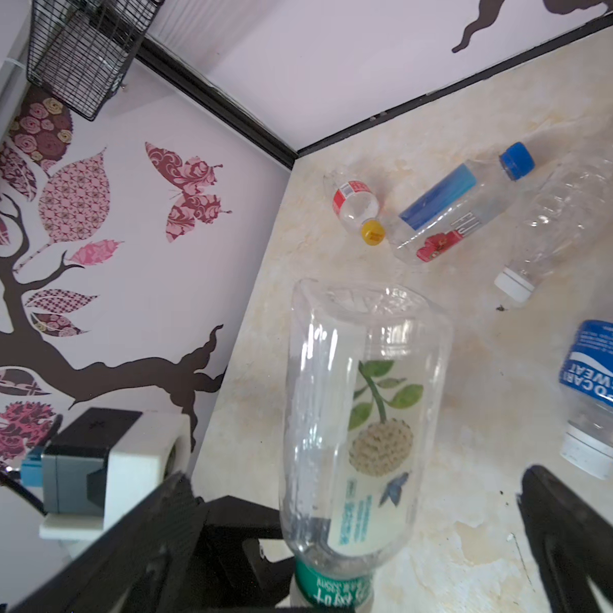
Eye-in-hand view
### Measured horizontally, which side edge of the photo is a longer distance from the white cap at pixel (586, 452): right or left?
left

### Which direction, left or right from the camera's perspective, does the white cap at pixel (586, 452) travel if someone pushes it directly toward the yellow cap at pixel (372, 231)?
left

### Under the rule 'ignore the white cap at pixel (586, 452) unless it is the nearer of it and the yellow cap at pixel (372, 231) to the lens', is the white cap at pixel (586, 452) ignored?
no

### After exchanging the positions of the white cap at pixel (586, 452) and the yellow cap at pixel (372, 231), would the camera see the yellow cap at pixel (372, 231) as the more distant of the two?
no

